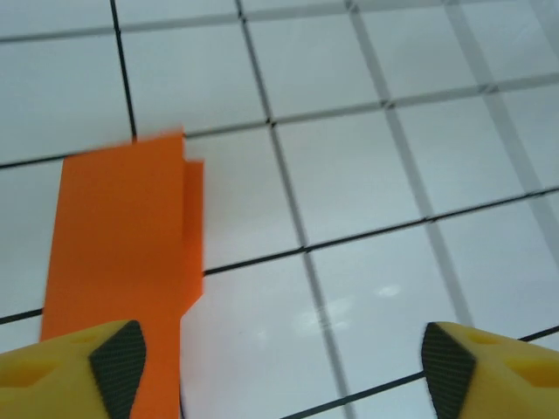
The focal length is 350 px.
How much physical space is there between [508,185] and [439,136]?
0.07 m

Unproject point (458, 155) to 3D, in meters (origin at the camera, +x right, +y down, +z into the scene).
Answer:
(0.147, -0.045, 0.280)

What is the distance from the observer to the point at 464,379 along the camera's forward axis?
7.4 cm

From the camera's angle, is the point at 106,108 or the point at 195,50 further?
the point at 195,50

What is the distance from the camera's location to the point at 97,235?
0.22 metres

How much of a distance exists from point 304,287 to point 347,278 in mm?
31

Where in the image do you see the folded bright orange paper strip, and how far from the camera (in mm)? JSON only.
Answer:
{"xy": [123, 236], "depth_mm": 219}

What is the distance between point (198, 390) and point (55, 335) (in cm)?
9.2

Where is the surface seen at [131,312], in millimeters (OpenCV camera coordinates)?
(-89, 61, 208)

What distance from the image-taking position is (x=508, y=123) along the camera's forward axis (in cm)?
29.5

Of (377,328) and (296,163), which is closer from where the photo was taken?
(377,328)

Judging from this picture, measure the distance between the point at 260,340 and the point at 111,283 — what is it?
10.0cm

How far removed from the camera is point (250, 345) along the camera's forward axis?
0.22 metres

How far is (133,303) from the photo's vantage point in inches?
8.21

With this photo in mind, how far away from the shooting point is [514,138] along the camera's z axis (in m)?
0.29

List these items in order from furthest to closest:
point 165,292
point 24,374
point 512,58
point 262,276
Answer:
point 512,58
point 262,276
point 165,292
point 24,374

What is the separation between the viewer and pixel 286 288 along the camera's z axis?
0.765ft

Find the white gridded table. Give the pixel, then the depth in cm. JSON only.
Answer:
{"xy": [367, 227], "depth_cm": 25.3}

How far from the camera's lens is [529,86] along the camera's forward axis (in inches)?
12.19
